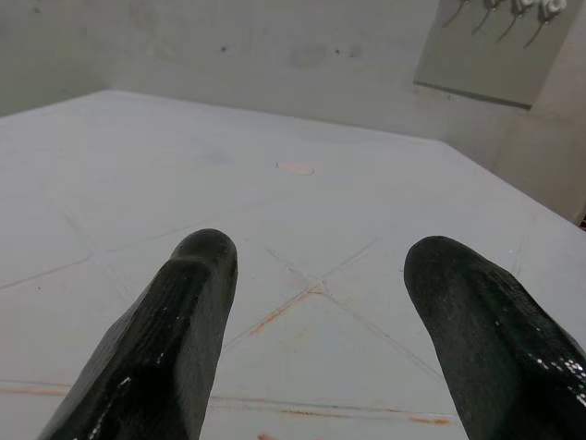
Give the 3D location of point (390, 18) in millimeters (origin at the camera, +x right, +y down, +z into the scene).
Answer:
(218, -450, 830)

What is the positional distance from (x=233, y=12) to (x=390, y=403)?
0.874 metres

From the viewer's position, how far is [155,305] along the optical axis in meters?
0.066

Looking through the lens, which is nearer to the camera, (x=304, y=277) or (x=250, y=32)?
(x=304, y=277)

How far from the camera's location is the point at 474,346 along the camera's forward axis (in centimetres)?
7.1

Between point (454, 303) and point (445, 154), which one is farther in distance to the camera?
point (445, 154)

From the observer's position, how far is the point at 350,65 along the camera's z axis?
2.822ft

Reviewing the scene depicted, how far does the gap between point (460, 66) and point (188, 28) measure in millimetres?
623

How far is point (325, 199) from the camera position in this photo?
1.387 ft

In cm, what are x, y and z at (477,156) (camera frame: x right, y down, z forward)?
(45.9, -15.8, 92.3)

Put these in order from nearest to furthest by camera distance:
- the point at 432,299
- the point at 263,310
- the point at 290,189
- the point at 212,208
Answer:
the point at 432,299
the point at 263,310
the point at 212,208
the point at 290,189

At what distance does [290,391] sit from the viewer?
18.0 cm

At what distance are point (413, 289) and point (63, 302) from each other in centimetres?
20.2

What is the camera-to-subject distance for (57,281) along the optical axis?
0.231 meters

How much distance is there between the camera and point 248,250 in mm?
293

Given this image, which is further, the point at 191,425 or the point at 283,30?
the point at 283,30

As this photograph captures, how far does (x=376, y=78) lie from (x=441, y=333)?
34.26 inches

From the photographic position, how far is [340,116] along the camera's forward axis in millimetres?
892

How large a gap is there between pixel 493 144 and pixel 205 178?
30.69 inches

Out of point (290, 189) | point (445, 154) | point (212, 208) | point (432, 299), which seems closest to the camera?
point (432, 299)

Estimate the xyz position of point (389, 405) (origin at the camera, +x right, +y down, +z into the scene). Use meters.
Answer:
(0.047, 0.090, 0.182)

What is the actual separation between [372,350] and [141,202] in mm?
236

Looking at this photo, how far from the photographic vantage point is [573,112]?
0.884 meters
